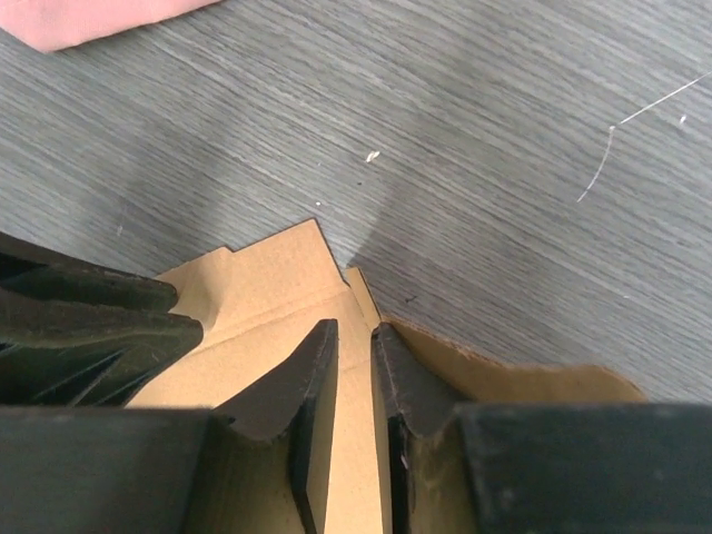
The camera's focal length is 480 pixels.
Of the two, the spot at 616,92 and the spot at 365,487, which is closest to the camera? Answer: the spot at 616,92
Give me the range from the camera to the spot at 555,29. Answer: around 168 millimetres
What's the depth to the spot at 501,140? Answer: around 178 millimetres
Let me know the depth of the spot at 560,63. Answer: around 171 millimetres
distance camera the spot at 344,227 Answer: around 193 millimetres
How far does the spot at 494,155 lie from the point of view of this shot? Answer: around 180 millimetres
